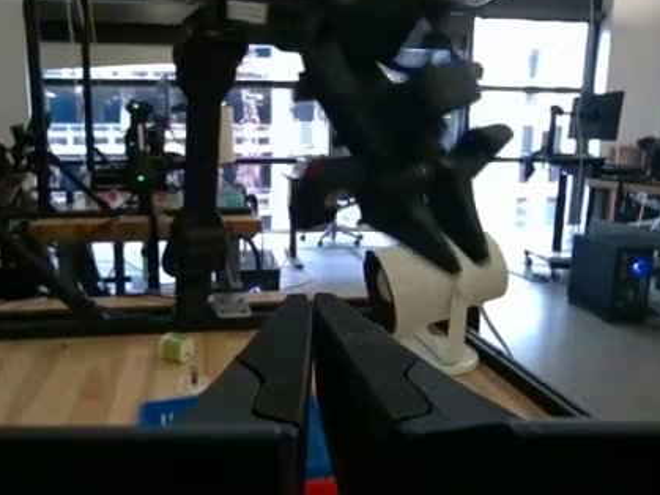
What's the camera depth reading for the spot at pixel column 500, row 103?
Somewhere near 4.42 metres.
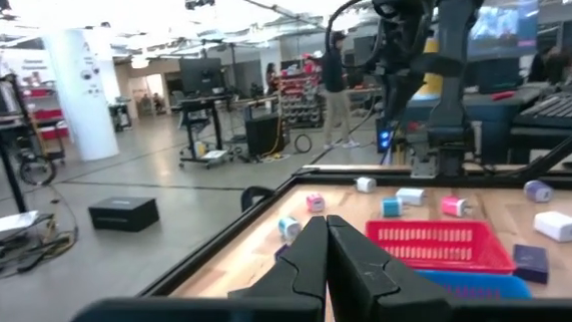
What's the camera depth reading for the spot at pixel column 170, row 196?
Somewhere near 3.44 metres.
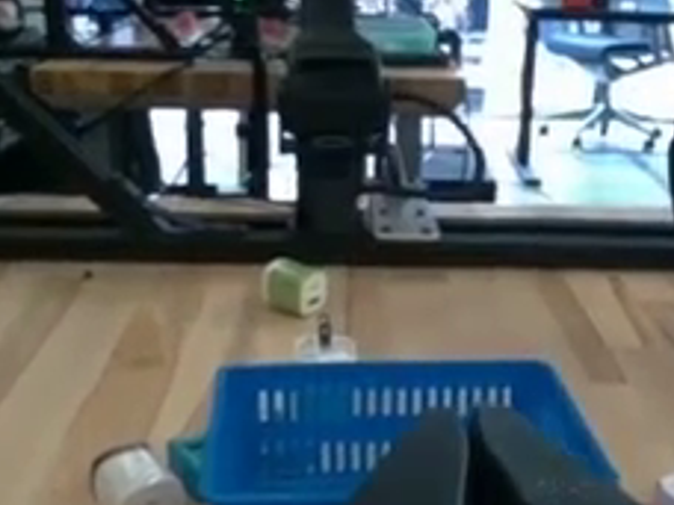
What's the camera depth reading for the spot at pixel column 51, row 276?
Somewhere near 0.70 metres.
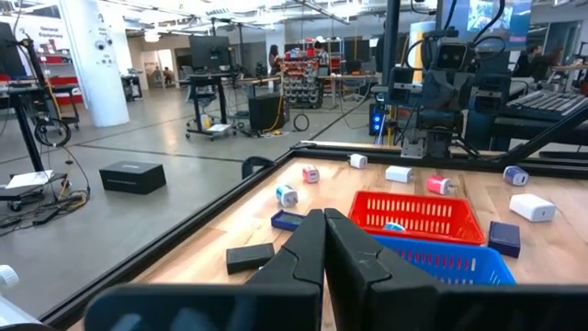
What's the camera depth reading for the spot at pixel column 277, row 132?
Somewhere near 4.45 metres.
